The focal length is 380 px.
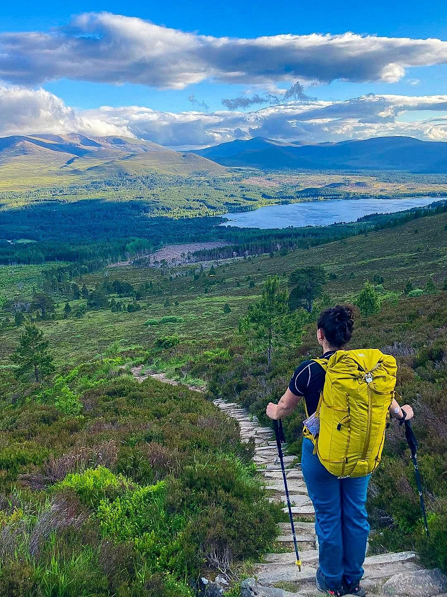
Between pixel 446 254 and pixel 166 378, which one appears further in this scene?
pixel 446 254

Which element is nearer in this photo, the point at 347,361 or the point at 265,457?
the point at 347,361

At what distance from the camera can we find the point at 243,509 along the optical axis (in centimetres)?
519

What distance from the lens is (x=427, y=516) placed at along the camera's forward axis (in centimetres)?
463

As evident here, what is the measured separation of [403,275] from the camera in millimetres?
60270

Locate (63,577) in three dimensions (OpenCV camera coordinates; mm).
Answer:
(-1528, 2664, 3746)

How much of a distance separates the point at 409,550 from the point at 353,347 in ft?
34.3

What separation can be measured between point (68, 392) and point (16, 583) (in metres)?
11.1

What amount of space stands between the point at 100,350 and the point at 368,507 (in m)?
40.0

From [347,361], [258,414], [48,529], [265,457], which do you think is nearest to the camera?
[347,361]

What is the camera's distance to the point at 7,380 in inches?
1328

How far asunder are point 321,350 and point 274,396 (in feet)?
17.2

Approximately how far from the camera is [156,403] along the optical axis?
1162 cm

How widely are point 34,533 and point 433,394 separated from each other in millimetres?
6747

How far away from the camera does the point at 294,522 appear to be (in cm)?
564

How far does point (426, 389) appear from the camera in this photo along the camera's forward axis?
24.6ft

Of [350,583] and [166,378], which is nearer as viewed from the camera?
[350,583]

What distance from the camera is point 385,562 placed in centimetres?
438

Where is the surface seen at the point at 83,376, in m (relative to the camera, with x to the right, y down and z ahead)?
(-7.94, 4.44, 21.94)

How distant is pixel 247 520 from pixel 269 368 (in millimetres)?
11124

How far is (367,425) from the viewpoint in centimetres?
368

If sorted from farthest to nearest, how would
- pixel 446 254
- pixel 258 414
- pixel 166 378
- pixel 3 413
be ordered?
1. pixel 446 254
2. pixel 166 378
3. pixel 3 413
4. pixel 258 414

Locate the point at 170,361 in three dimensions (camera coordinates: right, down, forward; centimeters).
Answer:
(-343, 408, 2478)
